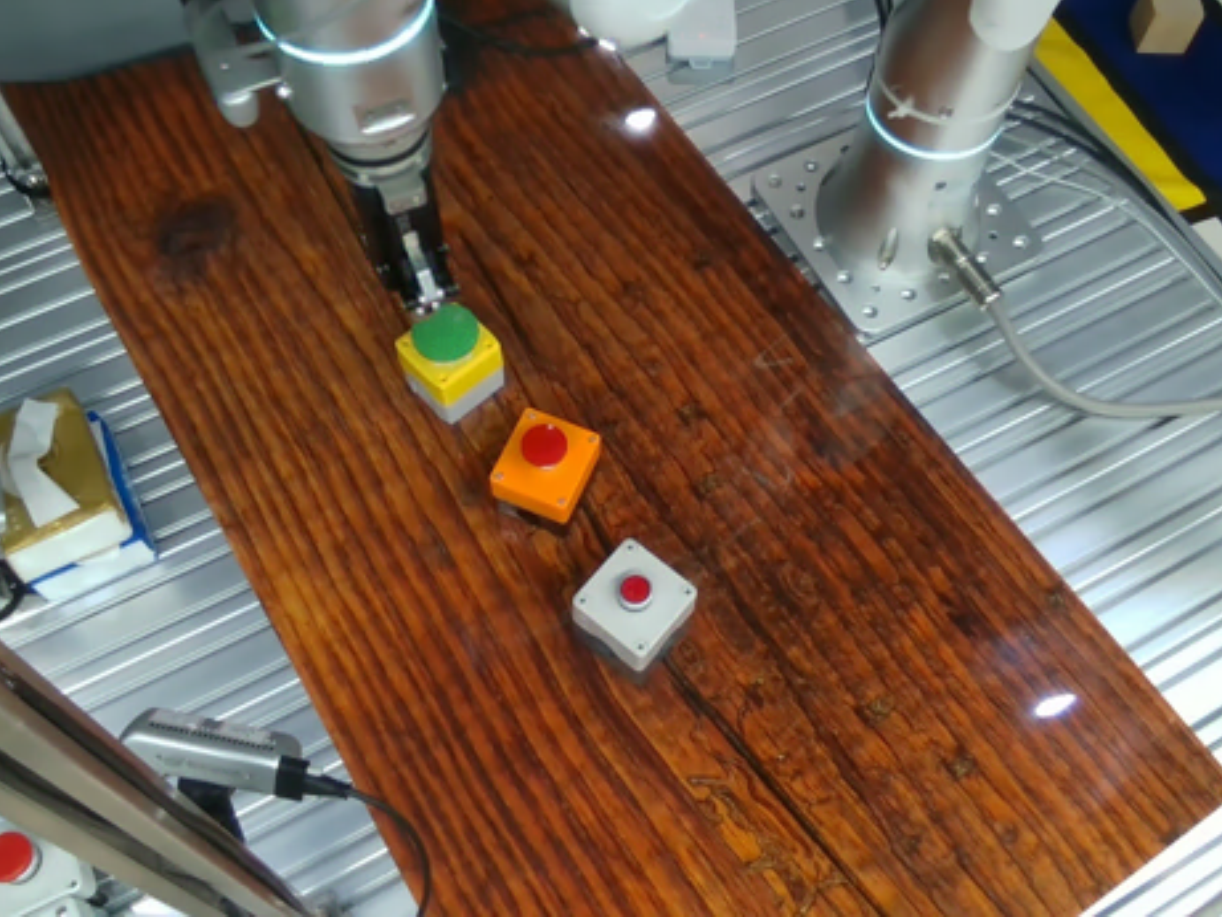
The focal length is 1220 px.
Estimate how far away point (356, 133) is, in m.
0.73
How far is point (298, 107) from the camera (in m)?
0.73
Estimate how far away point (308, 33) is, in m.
0.66
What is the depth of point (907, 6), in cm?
100.2
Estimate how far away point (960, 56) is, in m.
0.98
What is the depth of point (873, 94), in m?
1.09
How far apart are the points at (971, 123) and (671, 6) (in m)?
0.48
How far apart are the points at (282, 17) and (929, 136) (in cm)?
60.7
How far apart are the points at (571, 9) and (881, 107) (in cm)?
51.8
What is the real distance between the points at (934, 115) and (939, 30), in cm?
8.4
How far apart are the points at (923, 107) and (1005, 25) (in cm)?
11.0
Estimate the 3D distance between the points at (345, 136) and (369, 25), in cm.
8.8
